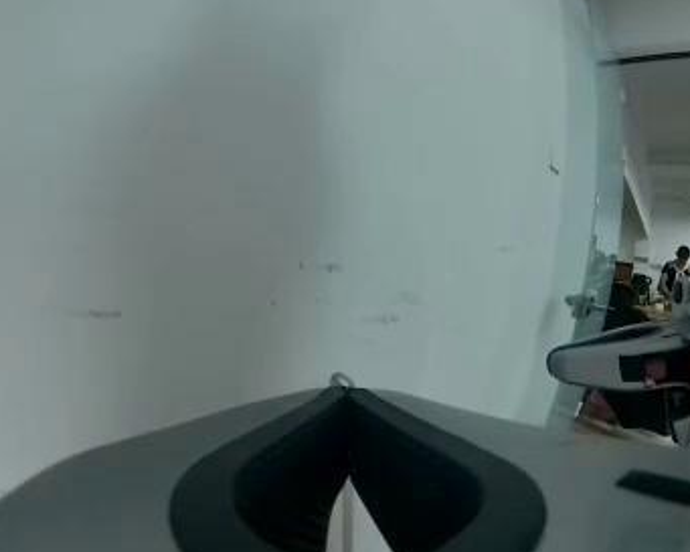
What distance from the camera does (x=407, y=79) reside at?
425mm

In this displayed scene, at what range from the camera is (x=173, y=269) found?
30.7cm

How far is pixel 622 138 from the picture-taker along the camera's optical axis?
1206 mm

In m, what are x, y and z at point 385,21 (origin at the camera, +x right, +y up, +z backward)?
(0.063, 0.396, -0.379)

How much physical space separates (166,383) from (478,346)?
2.149 ft

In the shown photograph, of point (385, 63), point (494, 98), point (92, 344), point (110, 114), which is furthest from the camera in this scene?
point (494, 98)

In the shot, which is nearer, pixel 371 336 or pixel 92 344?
pixel 92 344

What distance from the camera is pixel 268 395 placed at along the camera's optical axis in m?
0.406

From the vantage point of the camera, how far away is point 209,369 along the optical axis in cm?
35.2

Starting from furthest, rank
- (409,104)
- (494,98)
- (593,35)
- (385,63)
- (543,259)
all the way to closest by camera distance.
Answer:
(593,35) > (543,259) > (494,98) > (409,104) > (385,63)

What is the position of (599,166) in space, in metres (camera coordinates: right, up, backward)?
(1.114, 0.449, -1.043)

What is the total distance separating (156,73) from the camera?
24.6 centimetres

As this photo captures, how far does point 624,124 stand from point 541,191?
1.221 meters

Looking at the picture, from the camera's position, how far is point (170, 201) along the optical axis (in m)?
0.290

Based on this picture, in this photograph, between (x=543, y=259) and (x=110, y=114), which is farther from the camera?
(x=543, y=259)

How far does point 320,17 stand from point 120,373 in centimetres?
50.6

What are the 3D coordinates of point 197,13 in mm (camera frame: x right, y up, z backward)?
(-167, 286, -246)

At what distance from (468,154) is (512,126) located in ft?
0.737

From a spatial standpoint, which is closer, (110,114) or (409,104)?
(110,114)

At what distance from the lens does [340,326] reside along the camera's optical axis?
0.451 meters

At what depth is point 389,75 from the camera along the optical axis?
405 millimetres

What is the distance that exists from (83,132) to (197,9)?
18.3cm

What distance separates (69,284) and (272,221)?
23.2 cm
